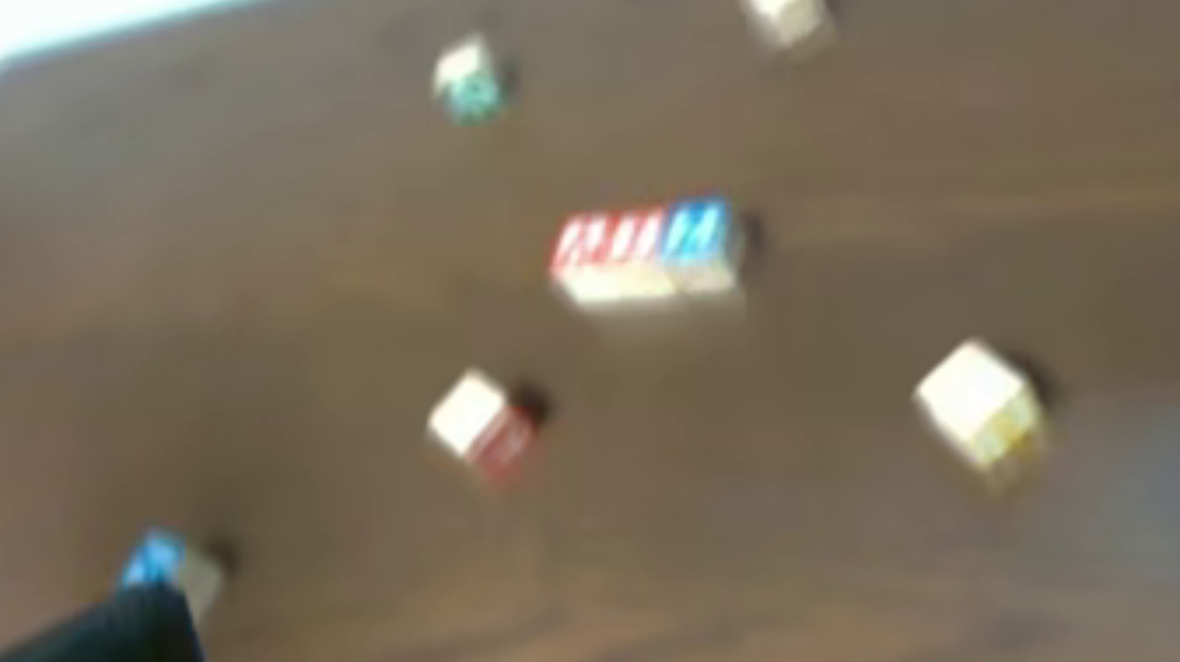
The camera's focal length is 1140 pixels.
Q1. If the cube seen at column 975, row 397 and the block seen at column 789, row 12 swapped places, which one would move leftward in the picture, the cube seen at column 975, row 397 or the block seen at column 789, row 12?
A1. The cube

Q2. For someone opposite the camera, to bring the block seen at column 789, row 12 closer to the cube seen at column 975, row 397, should I say move it to your left or right?
A2. Left

Q3. Would a stick that only spans the distance from the camera to the cube seen at column 975, row 397 be long enough to touch the block seen at column 789, row 12 from the camera?
A3. No

Q4. If a torch held at the camera lights two identical objects, which ends up lit more strongly, the cube seen at column 975, row 397 or the block seen at column 789, row 12?
A4. The cube

